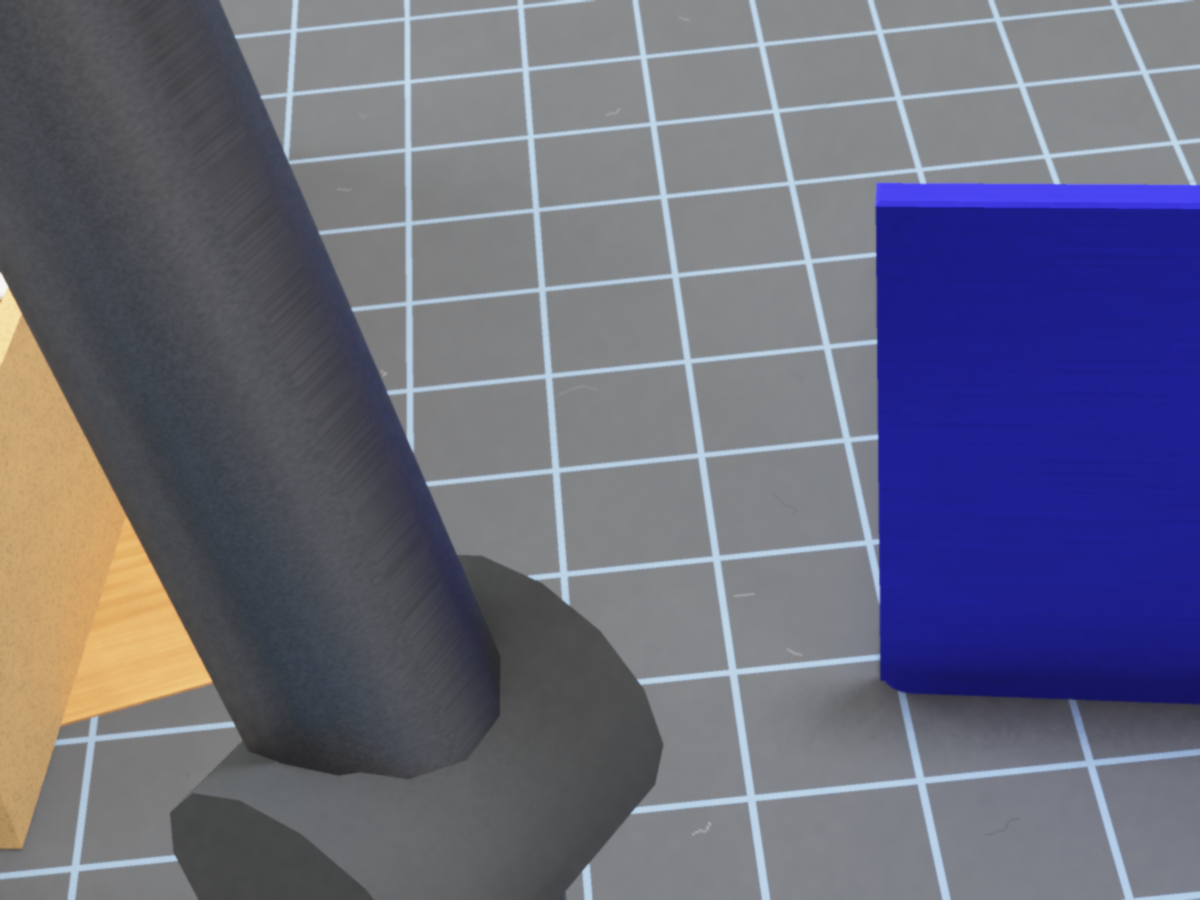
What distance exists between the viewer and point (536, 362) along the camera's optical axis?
2.894ft

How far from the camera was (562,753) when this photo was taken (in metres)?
0.464

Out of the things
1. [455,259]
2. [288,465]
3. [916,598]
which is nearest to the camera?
[288,465]

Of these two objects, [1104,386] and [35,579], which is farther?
[35,579]

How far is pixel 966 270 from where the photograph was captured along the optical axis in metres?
0.584

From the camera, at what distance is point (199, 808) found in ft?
1.496

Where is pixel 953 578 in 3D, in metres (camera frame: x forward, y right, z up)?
(0.691, 0.105, -0.038)

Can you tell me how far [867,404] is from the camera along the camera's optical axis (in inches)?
33.43

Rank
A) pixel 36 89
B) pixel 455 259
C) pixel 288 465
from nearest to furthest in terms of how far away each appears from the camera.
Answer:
pixel 36 89
pixel 288 465
pixel 455 259

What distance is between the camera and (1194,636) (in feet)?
2.300

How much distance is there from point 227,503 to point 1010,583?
33.8cm

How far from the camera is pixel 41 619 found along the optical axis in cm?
74.7

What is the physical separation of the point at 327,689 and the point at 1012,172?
1.902 ft

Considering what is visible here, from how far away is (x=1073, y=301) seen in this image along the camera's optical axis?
589mm

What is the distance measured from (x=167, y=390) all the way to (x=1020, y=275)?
261mm

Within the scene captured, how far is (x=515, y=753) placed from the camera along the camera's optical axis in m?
0.458

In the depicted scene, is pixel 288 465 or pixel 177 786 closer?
pixel 288 465

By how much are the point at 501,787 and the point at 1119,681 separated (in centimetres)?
32.6

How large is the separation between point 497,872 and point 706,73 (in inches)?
24.49

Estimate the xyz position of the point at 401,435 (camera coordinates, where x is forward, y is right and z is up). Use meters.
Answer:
(0.435, -0.037, 0.003)

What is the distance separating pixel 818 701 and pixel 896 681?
0.026m

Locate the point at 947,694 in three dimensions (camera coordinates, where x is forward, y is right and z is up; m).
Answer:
(0.741, 0.111, -0.078)
